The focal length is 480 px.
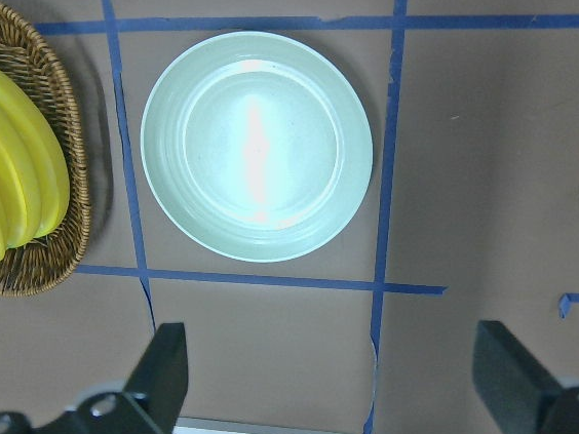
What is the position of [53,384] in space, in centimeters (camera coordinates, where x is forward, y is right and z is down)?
(56.7, -27.8, 19.7)

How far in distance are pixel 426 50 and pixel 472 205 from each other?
0.138 meters

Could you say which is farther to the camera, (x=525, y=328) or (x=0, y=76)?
(x=525, y=328)

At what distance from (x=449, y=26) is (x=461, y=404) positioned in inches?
14.59

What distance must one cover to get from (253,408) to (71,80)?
38.6cm

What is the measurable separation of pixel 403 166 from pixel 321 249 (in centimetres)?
10.9

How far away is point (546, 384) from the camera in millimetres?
108

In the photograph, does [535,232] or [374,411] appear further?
[374,411]

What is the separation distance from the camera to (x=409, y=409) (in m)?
0.509

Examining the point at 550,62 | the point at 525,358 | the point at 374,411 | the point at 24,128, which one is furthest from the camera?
the point at 374,411

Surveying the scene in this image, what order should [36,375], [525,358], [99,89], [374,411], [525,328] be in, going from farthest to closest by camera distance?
[36,375], [374,411], [525,328], [99,89], [525,358]

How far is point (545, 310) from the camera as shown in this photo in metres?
0.444

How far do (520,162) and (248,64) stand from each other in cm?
23.9

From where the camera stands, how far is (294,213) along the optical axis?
0.432 meters

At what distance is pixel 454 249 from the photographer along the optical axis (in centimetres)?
43.5

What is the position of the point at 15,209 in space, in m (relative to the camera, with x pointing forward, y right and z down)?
(0.390, -0.221, -0.006)

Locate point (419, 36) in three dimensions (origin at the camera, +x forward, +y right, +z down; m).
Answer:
(0.374, 0.101, -0.141)

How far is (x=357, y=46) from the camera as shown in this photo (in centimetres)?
38.3

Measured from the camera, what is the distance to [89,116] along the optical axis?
436 millimetres

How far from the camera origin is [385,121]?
401mm

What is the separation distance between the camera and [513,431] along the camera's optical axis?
0.385 ft

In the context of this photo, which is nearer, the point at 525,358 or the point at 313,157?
the point at 525,358

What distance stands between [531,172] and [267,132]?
0.225 meters
